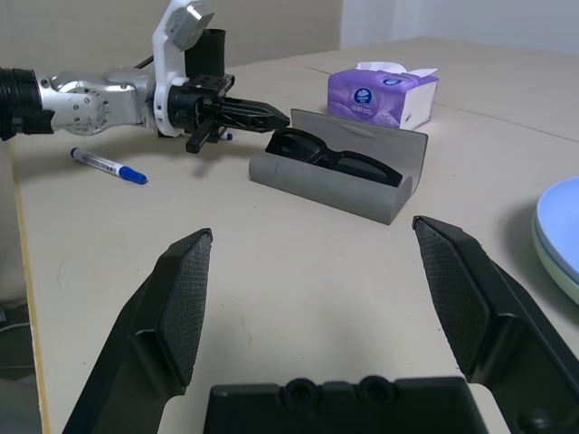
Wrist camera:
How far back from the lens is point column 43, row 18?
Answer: 89.2 cm.
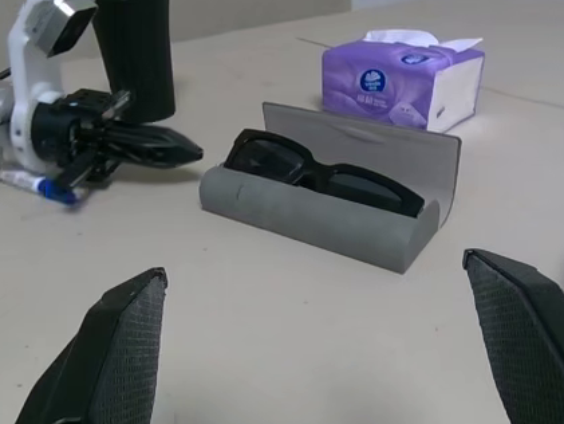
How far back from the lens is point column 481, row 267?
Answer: 11.9 cm.
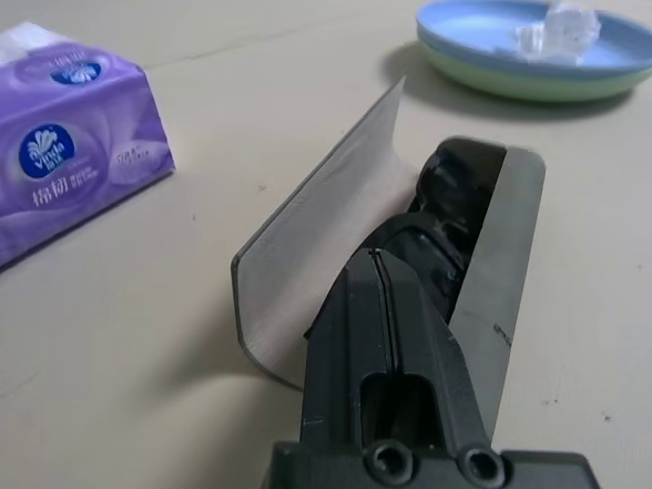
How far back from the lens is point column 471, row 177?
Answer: 19.9 cm.
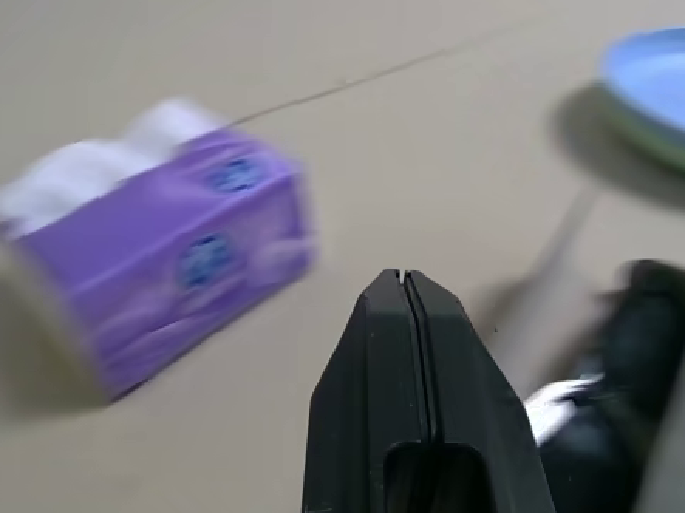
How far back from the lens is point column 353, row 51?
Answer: 52.2 cm.
